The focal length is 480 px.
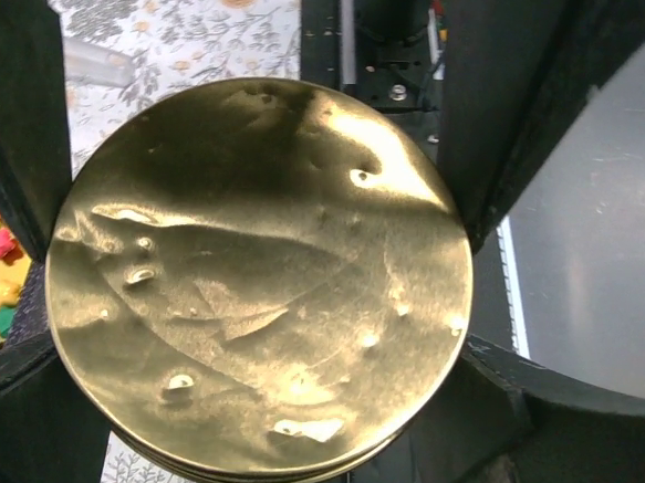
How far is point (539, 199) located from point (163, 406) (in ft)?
1.29

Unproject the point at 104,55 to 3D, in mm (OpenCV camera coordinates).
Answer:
(-213, -182, 444)

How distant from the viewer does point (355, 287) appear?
8.8 cm

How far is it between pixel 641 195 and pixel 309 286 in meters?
0.42

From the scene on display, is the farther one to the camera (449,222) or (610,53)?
(449,222)

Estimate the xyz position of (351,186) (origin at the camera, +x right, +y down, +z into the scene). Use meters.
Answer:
(0.005, -0.011, 0.095)

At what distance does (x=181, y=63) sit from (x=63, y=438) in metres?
0.42

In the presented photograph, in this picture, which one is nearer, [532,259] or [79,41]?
[532,259]

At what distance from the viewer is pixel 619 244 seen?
0.40 m

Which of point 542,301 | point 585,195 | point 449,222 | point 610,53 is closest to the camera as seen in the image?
point 610,53

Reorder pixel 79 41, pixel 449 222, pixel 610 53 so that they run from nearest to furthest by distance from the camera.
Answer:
pixel 610 53 < pixel 449 222 < pixel 79 41

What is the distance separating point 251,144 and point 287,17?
16.96 inches

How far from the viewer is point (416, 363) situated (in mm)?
85

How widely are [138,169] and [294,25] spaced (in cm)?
42.8

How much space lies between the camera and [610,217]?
1.331 ft

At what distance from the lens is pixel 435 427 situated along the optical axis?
0.11 m

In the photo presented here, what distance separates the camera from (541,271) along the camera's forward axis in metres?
0.38

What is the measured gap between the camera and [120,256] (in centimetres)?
8.6

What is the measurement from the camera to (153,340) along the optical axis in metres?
0.08

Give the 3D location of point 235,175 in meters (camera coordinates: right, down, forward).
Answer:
(-0.018, -0.013, 0.094)

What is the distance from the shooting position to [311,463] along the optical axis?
0.08 meters

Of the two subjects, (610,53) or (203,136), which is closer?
(610,53)

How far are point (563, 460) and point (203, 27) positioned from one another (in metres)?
0.49
